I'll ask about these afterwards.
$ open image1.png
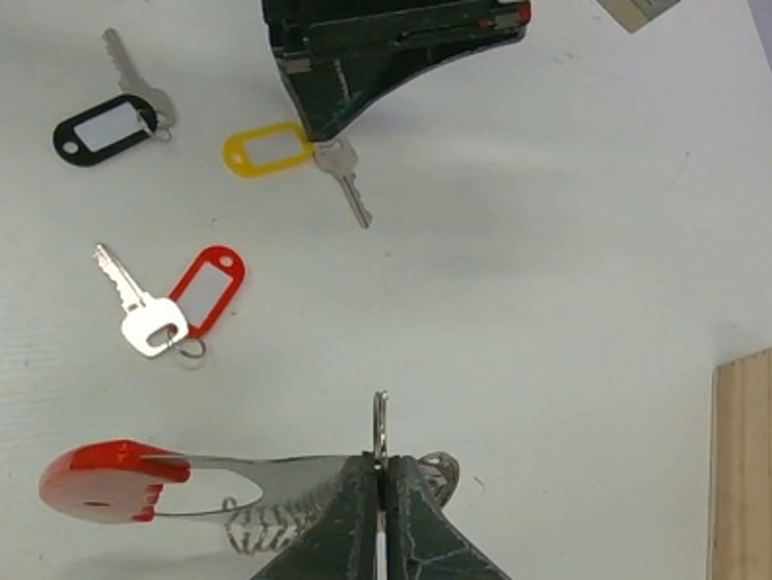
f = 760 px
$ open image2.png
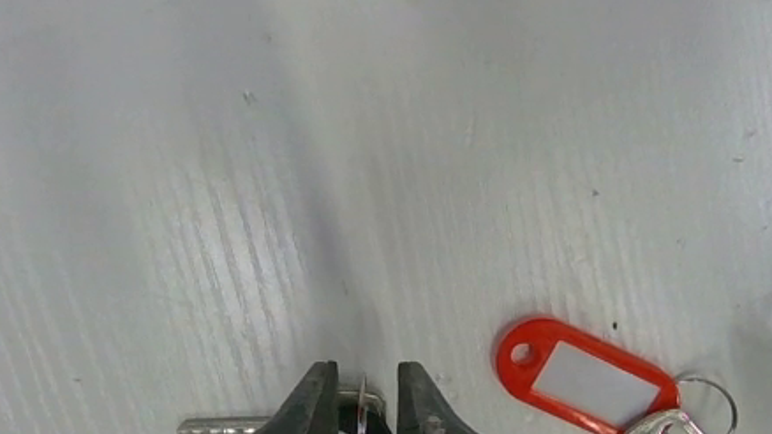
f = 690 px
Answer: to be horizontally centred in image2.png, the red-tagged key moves left.
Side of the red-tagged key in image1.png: left.
